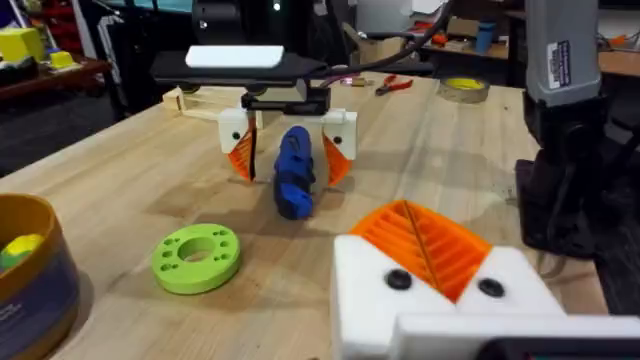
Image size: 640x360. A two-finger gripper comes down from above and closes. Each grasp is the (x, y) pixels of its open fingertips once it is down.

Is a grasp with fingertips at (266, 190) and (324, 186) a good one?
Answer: Yes

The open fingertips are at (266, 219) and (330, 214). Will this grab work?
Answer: No

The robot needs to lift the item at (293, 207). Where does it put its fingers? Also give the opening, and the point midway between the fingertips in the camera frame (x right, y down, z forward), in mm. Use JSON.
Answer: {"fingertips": [[267, 176], [318, 174]], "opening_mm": 72, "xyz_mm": [-34, -12, 515]}

